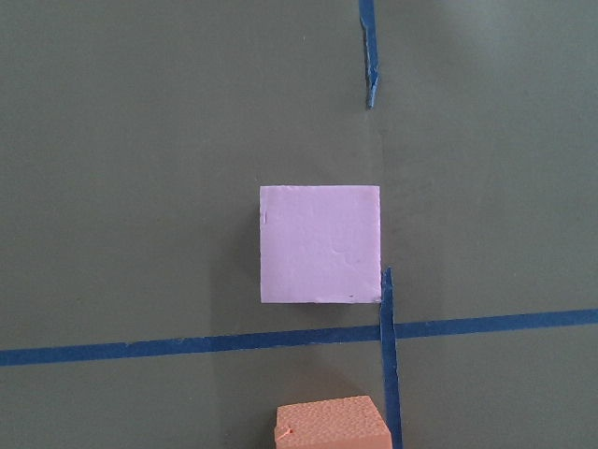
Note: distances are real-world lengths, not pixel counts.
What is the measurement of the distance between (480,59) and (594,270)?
16.0cm

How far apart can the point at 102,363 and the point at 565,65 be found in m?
0.362

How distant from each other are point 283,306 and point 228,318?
3.6 centimetres

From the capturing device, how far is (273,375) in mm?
277

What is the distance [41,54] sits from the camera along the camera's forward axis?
278 mm

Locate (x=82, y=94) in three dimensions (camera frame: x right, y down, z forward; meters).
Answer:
(-0.139, -0.085, 0.278)

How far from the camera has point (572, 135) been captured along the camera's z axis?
290 millimetres

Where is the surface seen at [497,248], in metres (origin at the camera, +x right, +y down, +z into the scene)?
(0.131, 0.014, 0.286)

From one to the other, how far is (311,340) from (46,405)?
172mm

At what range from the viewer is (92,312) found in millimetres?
274

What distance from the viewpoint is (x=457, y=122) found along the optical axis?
288 millimetres

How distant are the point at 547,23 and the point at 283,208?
22.8cm

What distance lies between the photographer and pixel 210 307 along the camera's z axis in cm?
27.7

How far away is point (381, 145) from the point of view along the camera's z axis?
0.285m

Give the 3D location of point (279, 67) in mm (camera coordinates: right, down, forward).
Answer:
(-13, -104, 284)

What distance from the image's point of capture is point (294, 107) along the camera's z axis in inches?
11.17

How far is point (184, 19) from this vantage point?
28.2cm
